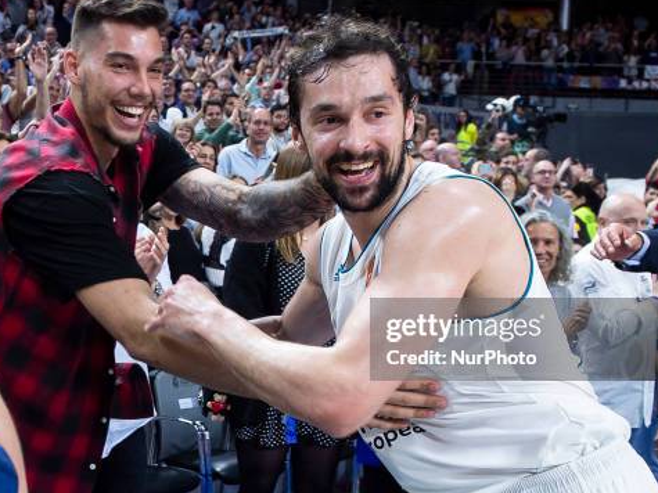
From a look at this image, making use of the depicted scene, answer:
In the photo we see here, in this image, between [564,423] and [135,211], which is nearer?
[564,423]

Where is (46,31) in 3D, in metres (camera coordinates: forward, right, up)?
(11.99, -3.59, 2.74)

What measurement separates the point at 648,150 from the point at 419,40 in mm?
6355

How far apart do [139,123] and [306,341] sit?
78 cm

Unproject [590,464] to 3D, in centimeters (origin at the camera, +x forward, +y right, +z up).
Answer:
(220, 60, -50)

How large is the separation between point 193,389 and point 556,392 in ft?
10.6

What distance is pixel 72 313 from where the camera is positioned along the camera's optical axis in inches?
91.7

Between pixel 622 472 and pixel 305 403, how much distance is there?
2.62 ft

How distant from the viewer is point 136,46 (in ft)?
8.30

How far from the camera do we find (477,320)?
86.0 inches

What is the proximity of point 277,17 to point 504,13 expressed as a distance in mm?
10927

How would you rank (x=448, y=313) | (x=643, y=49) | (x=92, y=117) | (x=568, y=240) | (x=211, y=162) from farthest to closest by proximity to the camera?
(x=643, y=49) → (x=211, y=162) → (x=568, y=240) → (x=92, y=117) → (x=448, y=313)

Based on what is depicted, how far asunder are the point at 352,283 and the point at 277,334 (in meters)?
0.56

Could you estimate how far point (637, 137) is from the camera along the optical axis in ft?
76.6

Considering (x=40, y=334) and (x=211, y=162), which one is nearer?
(x=40, y=334)

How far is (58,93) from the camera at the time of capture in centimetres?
855

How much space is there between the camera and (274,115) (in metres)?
10.2

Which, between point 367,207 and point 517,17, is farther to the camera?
point 517,17

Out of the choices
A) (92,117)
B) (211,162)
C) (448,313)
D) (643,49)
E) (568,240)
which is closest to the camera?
(448,313)

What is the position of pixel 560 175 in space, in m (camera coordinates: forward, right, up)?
(12.28, 2.95, 0.91)

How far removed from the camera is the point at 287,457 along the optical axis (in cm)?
490

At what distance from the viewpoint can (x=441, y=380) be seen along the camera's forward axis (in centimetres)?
221

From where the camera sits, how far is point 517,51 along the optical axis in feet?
84.0
